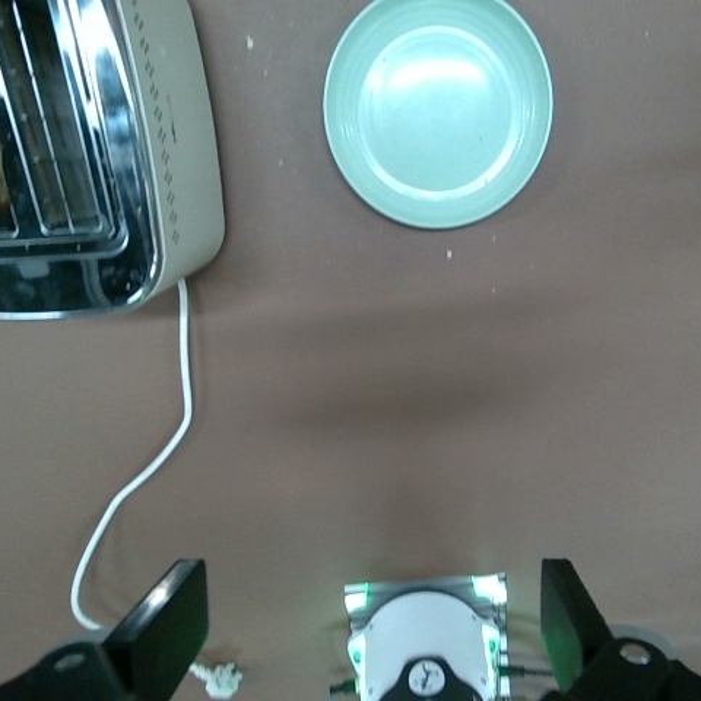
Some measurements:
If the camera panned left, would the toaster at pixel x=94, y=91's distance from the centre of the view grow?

no

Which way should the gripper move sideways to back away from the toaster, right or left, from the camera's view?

right

